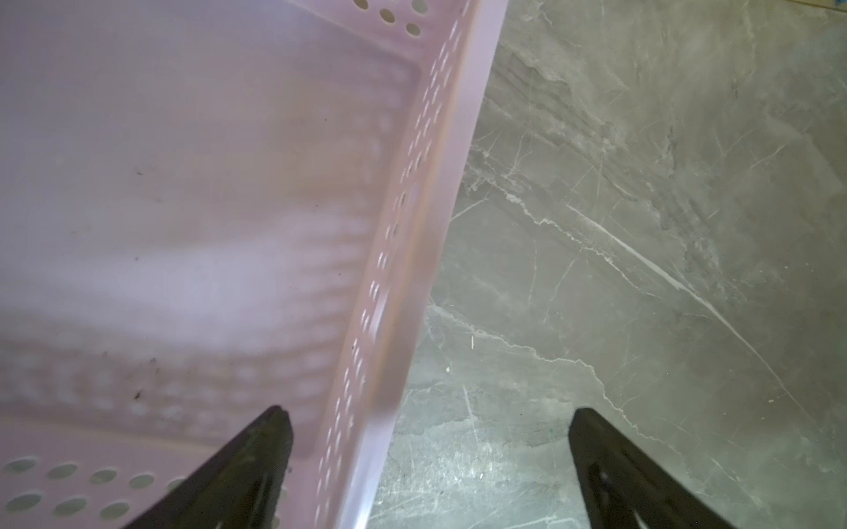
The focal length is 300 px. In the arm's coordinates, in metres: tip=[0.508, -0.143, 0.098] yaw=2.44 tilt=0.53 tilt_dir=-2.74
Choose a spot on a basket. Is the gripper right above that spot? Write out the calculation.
Basket: at (234, 147)
Spot straight below the gripper: (388, 345)
Gap right in the picture ≈ -0.084 m
Gap up in the picture ≈ 0.107 m
Picture right, in the arm's axes = (cos(yaw), sin(yaw)) = (cos(2.44), sin(2.44)) = (-0.764, 0.645)
Picture up, in the arm's axes = (-sin(yaw), cos(yaw)) = (-0.645, -0.764)
Move = gap right × picture right + gap up × picture up = -0.084 × (-0.764, 0.645) + 0.107 × (-0.645, -0.764) = (-0.005, -0.136) m
Goal = tip + move = (0.508, -0.143) + (-0.005, -0.136) = (0.503, -0.279) m
Length of the move = √((-0.005)² + (-0.136)²) = 0.136 m
Lined up (within 0.02 m)? 0.136 ≥ 0.02, so no
